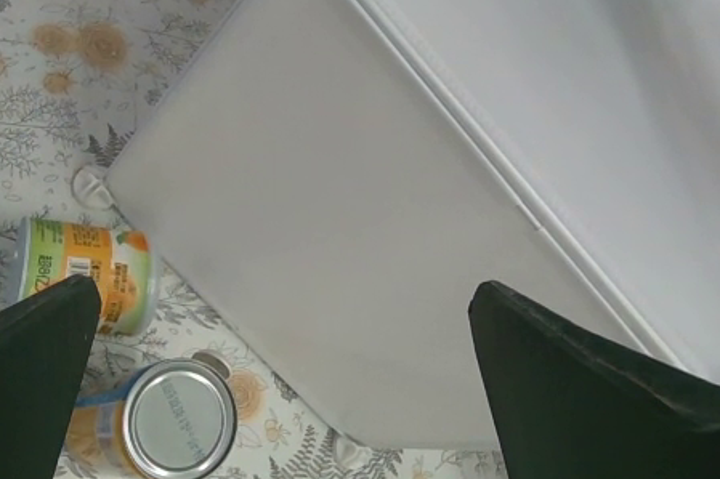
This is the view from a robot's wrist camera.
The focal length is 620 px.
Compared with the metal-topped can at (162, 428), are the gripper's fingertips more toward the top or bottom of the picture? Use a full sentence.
The gripper's fingertips are nearer the top of the picture than the metal-topped can at (162, 428).
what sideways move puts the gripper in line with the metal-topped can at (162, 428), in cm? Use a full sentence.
Relative to the jaws, the side-to-side position of the metal-topped can at (162, 428) is 6.3 centimeters to the left.
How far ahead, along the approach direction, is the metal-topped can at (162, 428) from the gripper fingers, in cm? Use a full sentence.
Measured along the approach axis, the fingertips are short of the metal-topped can at (162, 428) by 3.9 centimeters.
